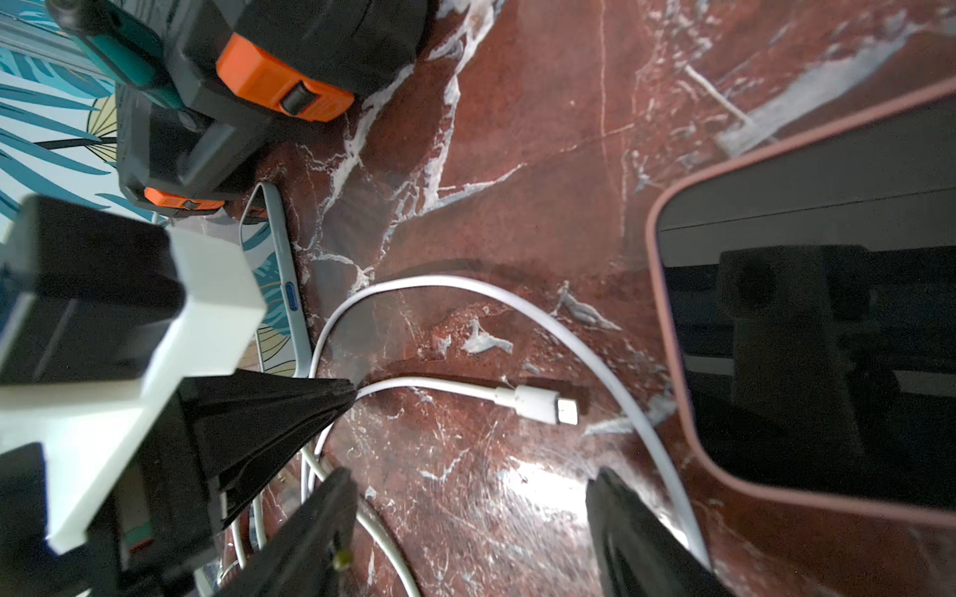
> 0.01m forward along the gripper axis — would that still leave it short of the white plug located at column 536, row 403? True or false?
true
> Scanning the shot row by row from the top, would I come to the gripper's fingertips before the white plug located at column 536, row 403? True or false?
false
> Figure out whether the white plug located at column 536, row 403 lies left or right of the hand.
right
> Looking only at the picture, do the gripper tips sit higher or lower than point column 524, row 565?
higher
